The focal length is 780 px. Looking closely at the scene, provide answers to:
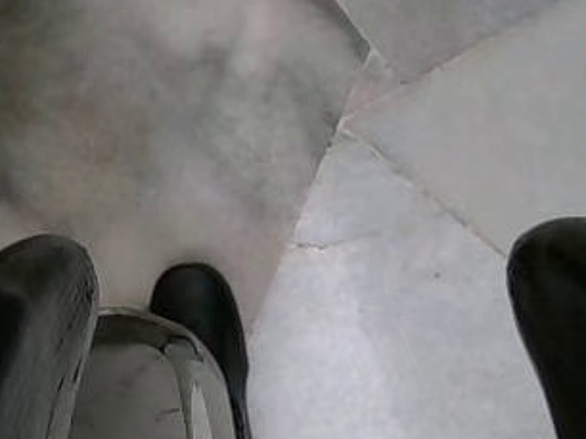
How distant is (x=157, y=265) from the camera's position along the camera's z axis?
0.605 m

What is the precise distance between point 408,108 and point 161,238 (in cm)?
21.5

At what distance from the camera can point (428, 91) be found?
614 mm

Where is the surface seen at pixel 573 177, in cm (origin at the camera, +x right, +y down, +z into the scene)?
(21.5, -3.1, 62.2)

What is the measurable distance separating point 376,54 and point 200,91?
13.7 cm

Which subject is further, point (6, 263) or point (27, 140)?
point (27, 140)

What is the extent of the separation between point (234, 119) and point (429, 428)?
287 mm

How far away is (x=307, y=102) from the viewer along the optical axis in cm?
60.9

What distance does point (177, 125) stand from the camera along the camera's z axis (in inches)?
23.77

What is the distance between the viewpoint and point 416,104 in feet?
2.013

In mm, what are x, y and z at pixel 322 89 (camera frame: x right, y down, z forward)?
(23, -99, 609)

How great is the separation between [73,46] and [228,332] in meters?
0.250

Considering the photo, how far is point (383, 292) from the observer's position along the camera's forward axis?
614 mm

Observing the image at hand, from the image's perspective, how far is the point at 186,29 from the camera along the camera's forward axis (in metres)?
0.603

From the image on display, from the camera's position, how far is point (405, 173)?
0.614m

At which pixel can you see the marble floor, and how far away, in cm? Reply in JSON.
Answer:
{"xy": [180, 56], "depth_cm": 60.3}

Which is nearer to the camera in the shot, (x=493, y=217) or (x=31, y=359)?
(x=31, y=359)
